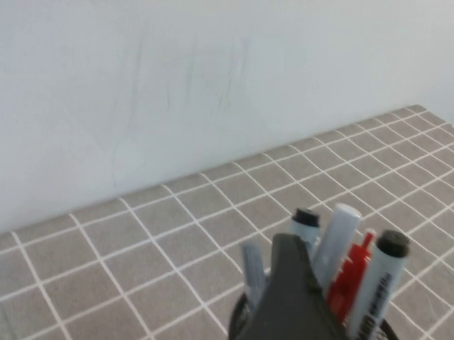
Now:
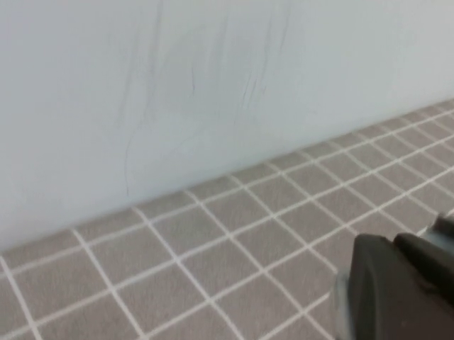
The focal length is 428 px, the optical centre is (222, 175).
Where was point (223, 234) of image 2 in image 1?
[191, 220]
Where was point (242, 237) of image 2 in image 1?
[206, 223]
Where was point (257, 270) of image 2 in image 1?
[215, 248]
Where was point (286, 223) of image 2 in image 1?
[243, 213]
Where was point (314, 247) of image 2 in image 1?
[264, 232]
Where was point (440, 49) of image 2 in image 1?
[392, 65]
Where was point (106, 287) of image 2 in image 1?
[95, 258]
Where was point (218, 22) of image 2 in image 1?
[188, 53]
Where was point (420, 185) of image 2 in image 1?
[363, 184]
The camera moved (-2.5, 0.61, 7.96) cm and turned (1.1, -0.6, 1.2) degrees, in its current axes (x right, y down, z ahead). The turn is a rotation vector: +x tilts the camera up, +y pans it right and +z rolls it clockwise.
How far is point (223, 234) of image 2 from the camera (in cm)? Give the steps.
Same point in image 1: (191, 220)
Lens distortion: small
Without the rotation = (191, 220) rotated by (-1.1, 0.6, -1.2) degrees = (196, 229)
Parallax in x = 196 - 223 = -27 px
Pixels from centre = 196 - 222 = -26 px
Depth = (focal length * move right - pixels from centre * move ahead) / parallax = (428 * (-2.5) - (-26) * 7.96) / (-27) = (-1070 - (-206.96)) / (-27) = -863.04 / (-27) = 32.0 cm
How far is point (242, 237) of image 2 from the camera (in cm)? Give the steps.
Same point in image 1: (206, 223)
Lens distortion: small
Without the rotation = (206, 223) rotated by (-1.1, 0.6, -1.2) degrees = (212, 232)
Parallax in x = 212 - 242 = -30 px
Pixels from centre = 212 - 222 = -10 px
Depth = (focal length * move right - pixels from centre * move ahead) / parallax = (428 * (-2.5) - (-10) * 7.96) / (-30) = (-1070 - (-79.6)) / (-30) = -990.4 / (-30) = 33.0 cm
